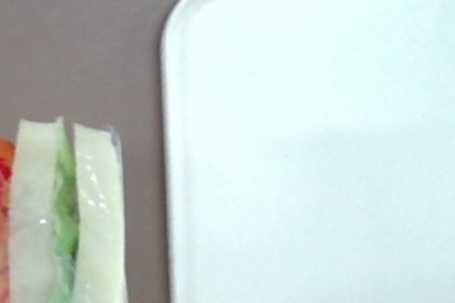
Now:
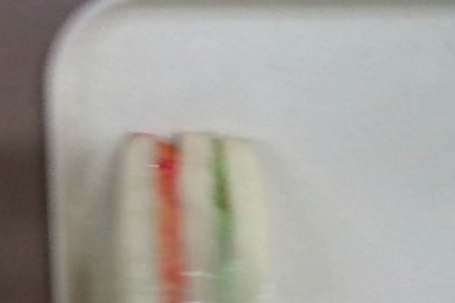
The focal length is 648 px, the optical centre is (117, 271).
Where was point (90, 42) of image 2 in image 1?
[189, 17]
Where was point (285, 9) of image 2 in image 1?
out of view
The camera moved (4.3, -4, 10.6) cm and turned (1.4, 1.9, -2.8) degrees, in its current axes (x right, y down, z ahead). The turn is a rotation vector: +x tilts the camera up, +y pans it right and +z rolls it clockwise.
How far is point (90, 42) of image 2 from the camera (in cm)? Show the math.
In image 1: (189, 17)
Lens distortion: small
Without the rotation = (189, 17) rotated by (-1.4, -1.9, 2.8) degrees = (179, 39)
Disparity in x = 179 - 90 = 89 px
Pixels from centre = 179 - 117 = 62 px
Depth = (focal length · move right - pixels from centre · move ahead) / disparity = (648 · 4.3 - 62 · 10.6) / 89 = (2786.4 - 657.2) / 89 = 2129.2 / 89 = 23.9 cm
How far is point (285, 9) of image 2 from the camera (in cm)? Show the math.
In image 1: out of view, so can't triangulate
Estimated depth ≈ 24.0 cm
